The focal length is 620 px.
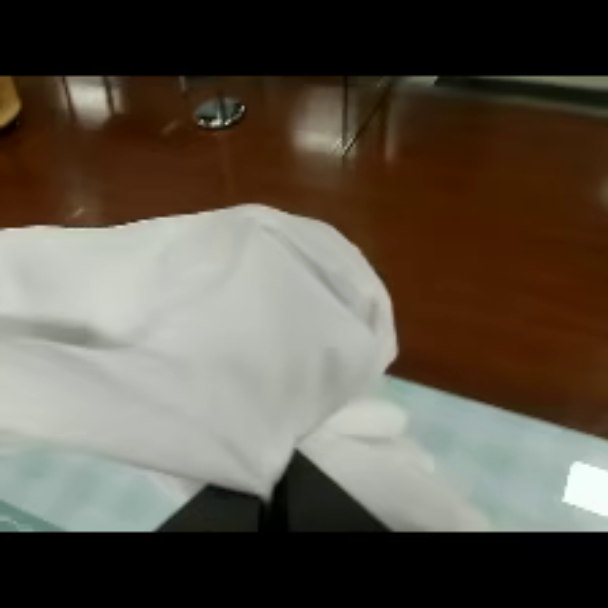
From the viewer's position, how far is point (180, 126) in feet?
4.379

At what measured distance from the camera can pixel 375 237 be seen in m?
1.028

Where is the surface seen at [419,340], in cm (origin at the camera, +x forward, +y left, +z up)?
(86.9, -21.7, -0.4)

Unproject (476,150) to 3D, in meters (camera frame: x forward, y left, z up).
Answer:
(1.149, -0.391, 0.345)

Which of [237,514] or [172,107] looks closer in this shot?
[237,514]

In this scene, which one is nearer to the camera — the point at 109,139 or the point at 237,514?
the point at 237,514

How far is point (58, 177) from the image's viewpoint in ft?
4.136

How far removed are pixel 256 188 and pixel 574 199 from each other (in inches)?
21.38

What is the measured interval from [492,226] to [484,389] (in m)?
0.336

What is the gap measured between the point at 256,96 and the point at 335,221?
18.69 inches

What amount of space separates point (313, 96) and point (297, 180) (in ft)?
0.980

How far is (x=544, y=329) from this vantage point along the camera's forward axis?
855 millimetres

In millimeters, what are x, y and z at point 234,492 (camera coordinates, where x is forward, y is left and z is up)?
(149, 7, -37)

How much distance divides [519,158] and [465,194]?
0.464ft

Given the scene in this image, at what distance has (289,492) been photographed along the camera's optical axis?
156 mm

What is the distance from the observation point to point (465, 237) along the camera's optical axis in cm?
100.0

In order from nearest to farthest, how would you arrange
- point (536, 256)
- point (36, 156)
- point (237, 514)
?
point (237, 514) → point (536, 256) → point (36, 156)

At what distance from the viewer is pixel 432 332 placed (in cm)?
87.6

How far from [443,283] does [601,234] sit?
0.266 meters

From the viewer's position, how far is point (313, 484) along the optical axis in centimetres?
15.7

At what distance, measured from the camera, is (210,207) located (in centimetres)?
113.6

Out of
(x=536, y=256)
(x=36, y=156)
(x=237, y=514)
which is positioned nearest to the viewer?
(x=237, y=514)

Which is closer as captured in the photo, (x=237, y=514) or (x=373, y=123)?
(x=237, y=514)
